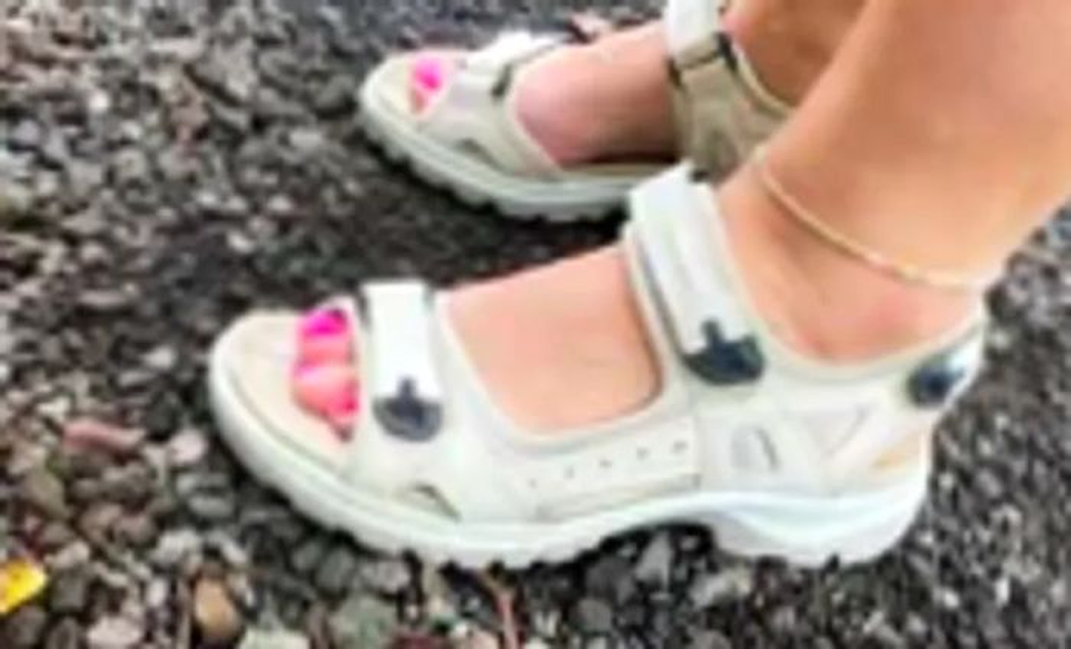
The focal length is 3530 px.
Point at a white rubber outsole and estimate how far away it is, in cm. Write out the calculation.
Position in the image: (576, 534)
Opposite edges: (233, 449), (894, 541)
Span in the image = sqrt((894 - 233)^2 + (541 - 449)^2) = 667 px
Physical span: about 23.4 cm
Distance = focal length * physical span / span in the image = 3530 * 23.4 / 667 = 123.8 cm
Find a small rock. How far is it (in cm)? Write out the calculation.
Position in the image: (101, 437)
Opposite edges: (63, 432), (141, 441)
Span in the image = sqrt((141 - 63)^2 + (441 - 432)^2) = 79 px
Physical span: about 2.8 cm
Distance = focal length * physical span / span in the image = 3530 * 2.8 / 79 = 125.1 cm
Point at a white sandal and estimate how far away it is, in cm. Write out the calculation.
Position in the image: (626, 467)
Opposite edges: (222, 424), (969, 381)
Span in the image = sqrt((969 - 222)^2 + (424 - 381)^2) = 748 px
Physical span: about 26.0 cm
Distance = focal length * physical span / span in the image = 3530 * 26.0 / 748 = 122.7 cm
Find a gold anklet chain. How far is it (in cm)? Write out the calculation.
Position in the image: (859, 247)
Opposite edges: (751, 164), (984, 290)
Span in the image = sqrt((984 - 751)^2 + (290 - 164)^2) = 265 px
Physical span: about 9.0 cm
Distance = focal length * physical span / span in the image = 3530 * 9.0 / 265 = 119.9 cm
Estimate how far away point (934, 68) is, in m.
1.160
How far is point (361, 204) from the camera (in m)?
1.413
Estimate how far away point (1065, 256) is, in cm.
149.6
